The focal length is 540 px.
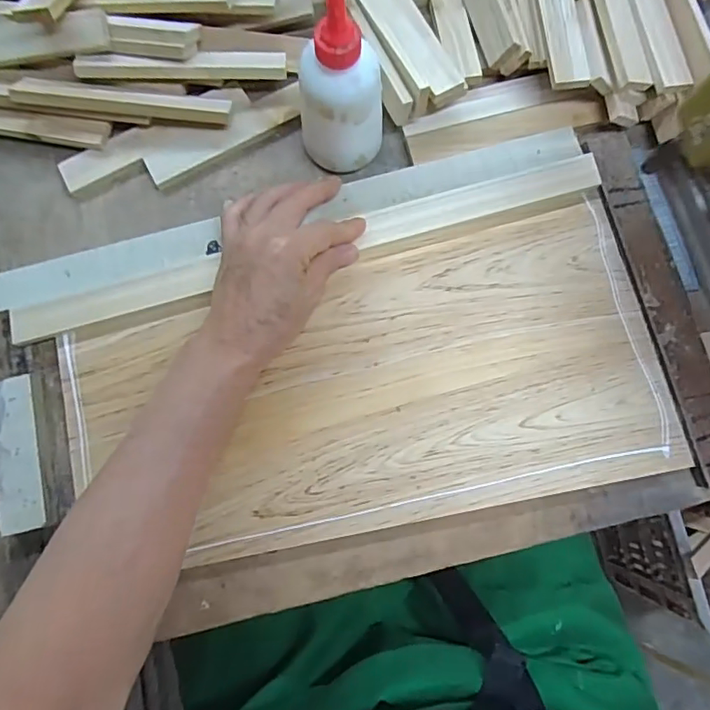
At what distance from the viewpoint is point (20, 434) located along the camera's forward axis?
1.267 ft

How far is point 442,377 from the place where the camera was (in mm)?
398

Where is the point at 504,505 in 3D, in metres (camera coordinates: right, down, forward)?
(0.109, 0.109, 0.394)

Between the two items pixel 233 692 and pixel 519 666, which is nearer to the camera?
pixel 519 666

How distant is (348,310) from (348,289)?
1.6 centimetres

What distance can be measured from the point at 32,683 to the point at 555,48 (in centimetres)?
50.4

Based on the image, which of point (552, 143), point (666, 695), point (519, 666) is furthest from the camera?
point (666, 695)

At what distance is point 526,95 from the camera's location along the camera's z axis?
439 mm

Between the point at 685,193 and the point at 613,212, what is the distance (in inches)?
2.83

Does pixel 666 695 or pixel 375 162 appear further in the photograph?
pixel 666 695

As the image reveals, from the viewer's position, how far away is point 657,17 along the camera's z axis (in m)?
0.41

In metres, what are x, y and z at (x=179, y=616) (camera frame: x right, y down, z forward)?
(-0.118, 0.176, 0.379)

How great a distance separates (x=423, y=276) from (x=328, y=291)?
0.243 ft

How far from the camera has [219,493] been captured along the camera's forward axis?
38.5 centimetres

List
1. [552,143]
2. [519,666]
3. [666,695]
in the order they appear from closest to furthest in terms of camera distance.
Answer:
[519,666], [552,143], [666,695]

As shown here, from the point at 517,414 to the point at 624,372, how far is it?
8.7cm

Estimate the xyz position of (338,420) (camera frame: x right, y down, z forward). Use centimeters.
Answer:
(-1.1, 4.7, 39.4)

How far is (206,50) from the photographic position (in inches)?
17.14

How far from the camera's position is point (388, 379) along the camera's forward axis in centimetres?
39.8

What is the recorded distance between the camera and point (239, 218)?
1.272 ft

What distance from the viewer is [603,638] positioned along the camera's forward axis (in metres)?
0.43

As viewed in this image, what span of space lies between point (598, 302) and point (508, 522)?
179mm

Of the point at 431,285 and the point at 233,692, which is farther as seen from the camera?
the point at 233,692
